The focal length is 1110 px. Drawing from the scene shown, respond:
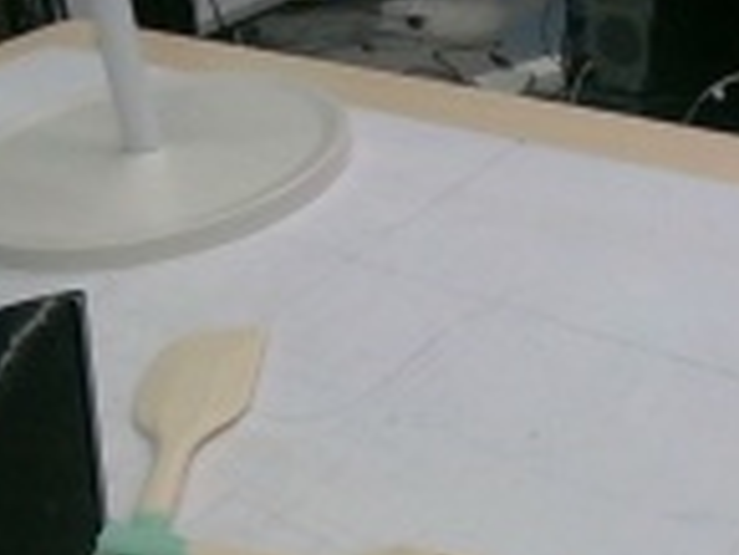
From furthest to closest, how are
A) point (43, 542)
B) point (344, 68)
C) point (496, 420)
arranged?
point (344, 68) > point (496, 420) > point (43, 542)

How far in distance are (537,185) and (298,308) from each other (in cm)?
13.3

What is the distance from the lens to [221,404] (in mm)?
379

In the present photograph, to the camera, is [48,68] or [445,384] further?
[48,68]

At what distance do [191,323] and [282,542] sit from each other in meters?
0.135

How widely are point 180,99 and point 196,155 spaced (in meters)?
0.085

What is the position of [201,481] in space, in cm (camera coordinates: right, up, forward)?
(-5.3, -6.4, 34.8)

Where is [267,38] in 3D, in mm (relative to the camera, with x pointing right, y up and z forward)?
(-256, 603, 2825)

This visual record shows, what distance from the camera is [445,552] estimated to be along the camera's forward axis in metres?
0.308

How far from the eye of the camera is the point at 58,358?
0.097 meters

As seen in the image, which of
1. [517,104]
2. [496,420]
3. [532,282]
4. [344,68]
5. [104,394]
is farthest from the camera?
[344,68]

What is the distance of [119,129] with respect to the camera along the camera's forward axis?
589 millimetres

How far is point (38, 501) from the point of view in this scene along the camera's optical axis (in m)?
0.089

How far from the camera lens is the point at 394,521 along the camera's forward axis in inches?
12.67

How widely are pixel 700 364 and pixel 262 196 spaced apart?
0.214 meters

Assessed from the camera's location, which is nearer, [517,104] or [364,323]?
[364,323]

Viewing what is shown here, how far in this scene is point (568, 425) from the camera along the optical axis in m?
0.351

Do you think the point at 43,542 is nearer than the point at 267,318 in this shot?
Yes

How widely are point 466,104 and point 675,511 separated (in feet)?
1.185

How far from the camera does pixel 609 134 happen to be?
0.569 meters

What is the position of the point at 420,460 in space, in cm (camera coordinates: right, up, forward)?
(1.6, -5.7, 34.3)

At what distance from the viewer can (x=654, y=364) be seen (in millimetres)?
372

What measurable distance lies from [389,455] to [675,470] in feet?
0.286
